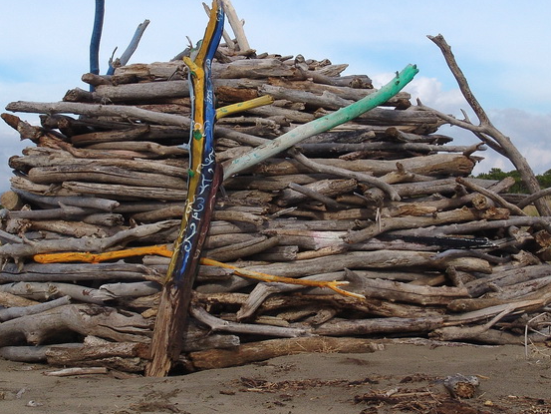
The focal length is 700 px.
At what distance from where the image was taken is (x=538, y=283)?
6.58 m

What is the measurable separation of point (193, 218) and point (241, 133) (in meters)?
0.97

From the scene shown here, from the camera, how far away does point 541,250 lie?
7257mm

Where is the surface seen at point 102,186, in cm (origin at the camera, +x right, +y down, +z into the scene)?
(-162, -20, 648)

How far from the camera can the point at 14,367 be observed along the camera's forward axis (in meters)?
6.05

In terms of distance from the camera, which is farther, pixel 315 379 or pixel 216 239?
pixel 216 239

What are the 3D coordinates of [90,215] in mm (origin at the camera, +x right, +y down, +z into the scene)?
(-1778, 85, 6666)

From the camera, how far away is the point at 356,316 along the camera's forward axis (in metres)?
6.26

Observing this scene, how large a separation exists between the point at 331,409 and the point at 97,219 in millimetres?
3212

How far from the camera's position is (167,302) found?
582cm

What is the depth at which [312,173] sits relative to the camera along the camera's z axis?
21.7ft

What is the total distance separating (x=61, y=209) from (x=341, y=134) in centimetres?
288

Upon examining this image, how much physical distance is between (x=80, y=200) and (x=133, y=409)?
268 centimetres

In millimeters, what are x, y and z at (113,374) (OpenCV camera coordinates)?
(-1336, 1374, 5775)

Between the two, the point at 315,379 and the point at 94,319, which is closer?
the point at 315,379

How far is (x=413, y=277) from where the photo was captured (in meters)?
6.54

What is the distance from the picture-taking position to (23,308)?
21.1 ft

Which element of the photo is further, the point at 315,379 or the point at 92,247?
the point at 92,247

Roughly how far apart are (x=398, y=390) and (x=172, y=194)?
2893 millimetres

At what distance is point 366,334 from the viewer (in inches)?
240

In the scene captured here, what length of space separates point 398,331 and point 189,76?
3000 mm
